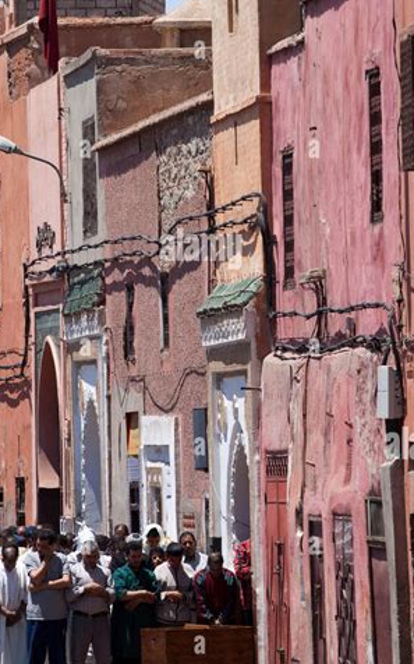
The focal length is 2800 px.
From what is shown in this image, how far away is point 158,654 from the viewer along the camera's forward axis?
79.5 feet

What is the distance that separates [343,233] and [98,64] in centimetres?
1075

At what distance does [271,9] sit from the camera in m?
26.7

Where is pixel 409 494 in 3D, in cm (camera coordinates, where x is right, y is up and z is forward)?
(152, -122, 2107)

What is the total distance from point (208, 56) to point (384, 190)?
12.1m

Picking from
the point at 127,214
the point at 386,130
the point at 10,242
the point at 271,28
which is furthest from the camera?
the point at 10,242

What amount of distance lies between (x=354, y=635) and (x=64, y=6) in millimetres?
21825

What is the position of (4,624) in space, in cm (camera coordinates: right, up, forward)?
(-183, -265, 2540)

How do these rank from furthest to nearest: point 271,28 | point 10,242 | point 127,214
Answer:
point 10,242
point 127,214
point 271,28

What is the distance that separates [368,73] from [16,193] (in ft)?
55.3

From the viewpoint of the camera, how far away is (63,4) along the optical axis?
42947 mm

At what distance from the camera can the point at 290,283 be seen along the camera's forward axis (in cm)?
2570

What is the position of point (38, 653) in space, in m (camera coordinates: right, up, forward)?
(-1.48, -2.82, 24.56)

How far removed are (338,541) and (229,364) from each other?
466cm

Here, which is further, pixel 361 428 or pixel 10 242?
pixel 10 242

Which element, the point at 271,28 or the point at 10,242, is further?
the point at 10,242

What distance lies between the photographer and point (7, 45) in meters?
39.2

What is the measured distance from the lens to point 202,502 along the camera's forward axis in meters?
28.9

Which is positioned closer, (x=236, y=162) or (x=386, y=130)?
(x=386, y=130)

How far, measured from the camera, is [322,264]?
2436 cm

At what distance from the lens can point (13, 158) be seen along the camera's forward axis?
39.2m

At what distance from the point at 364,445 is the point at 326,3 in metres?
4.05

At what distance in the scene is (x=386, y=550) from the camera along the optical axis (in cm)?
2146
